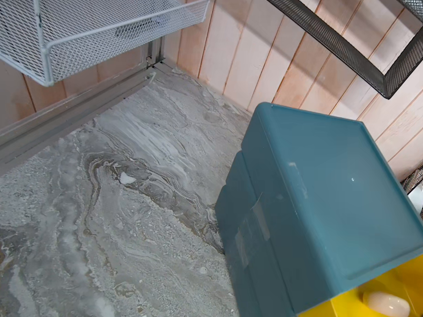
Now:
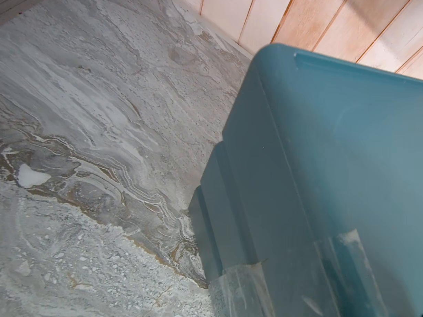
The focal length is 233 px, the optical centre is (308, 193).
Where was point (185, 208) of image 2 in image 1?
[210, 204]
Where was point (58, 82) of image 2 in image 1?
[142, 131]
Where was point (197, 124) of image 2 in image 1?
[219, 156]
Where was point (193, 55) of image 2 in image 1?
[218, 116]
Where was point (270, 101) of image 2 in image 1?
[259, 115]
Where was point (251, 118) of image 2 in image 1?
[252, 124]
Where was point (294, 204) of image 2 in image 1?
[268, 150]
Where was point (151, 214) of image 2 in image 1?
[190, 205]
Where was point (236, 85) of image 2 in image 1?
[244, 133]
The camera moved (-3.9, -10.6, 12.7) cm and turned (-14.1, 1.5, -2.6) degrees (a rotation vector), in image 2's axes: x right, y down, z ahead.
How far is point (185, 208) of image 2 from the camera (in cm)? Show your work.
In image 1: (210, 204)
Lens distortion: small
Without the rotation = (210, 204) rotated by (14.1, -1.5, 2.6) degrees = (201, 141)
Disparity in y = 141 − 208 = -67 px
Pixels from centre = 141 − 193 = -52 px
Depth = (focal length × move down − pixels from centre × move ahead) ÷ disparity = (233 × (-10.6) − (-52) × 12.7) ÷ (-67) = (-2469.8 − (-660.4)) ÷ (-67) = -1809.4 ÷ (-67) = 27.0 cm
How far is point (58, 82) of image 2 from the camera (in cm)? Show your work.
In image 1: (142, 131)
Lens distortion: small, but non-square pixels can throw off triangulation
Estimated depth ≈ 24.2 cm
